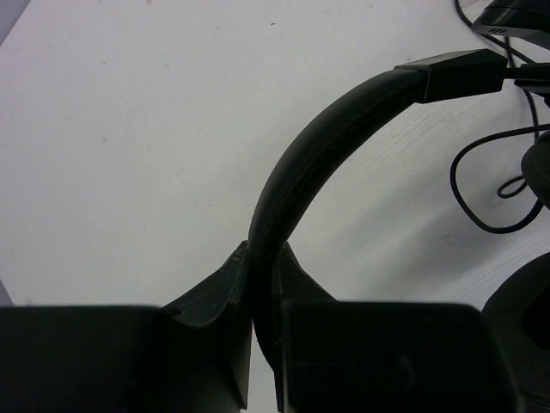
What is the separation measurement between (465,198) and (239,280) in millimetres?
273

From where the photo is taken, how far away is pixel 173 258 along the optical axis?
41.3 centimetres

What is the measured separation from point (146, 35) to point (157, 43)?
0.81 inches

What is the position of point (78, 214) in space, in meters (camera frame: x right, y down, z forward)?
(-0.277, 0.005, 0.464)

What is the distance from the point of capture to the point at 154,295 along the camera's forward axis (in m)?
0.43

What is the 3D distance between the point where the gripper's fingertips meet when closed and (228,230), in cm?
24.1

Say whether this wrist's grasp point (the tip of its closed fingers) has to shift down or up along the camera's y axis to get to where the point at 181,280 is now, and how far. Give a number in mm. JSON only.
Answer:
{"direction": "down", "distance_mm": 69}

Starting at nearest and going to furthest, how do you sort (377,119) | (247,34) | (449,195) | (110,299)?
(377,119) < (449,195) < (247,34) < (110,299)

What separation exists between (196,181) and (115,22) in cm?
23.4

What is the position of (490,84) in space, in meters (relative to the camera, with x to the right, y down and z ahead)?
(0.071, -0.042, 0.111)

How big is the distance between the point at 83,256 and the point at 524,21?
20.30 inches

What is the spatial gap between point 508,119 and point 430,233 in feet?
0.39

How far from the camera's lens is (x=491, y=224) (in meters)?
0.29

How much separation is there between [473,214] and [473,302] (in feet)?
0.26

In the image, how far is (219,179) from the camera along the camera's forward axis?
38.5 cm

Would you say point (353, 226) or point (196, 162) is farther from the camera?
point (196, 162)

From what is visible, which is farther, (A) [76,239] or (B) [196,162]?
(A) [76,239]

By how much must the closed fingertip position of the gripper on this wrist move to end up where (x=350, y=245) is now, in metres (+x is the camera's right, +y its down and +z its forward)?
(0.079, 0.019, 0.189)

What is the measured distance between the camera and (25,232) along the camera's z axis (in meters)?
0.50

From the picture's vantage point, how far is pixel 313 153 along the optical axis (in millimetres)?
106

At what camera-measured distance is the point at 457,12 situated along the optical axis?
29.4 cm

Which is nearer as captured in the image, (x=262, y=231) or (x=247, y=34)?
(x=262, y=231)

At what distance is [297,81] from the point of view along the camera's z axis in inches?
13.67

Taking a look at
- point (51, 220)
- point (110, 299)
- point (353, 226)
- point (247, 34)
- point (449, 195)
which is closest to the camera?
point (449, 195)

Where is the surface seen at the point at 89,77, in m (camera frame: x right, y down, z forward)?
(-0.250, -0.177, 0.443)

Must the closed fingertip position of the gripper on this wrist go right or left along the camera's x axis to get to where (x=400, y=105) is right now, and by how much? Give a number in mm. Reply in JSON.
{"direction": "right", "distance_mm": 44}

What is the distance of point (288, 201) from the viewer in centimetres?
11.1
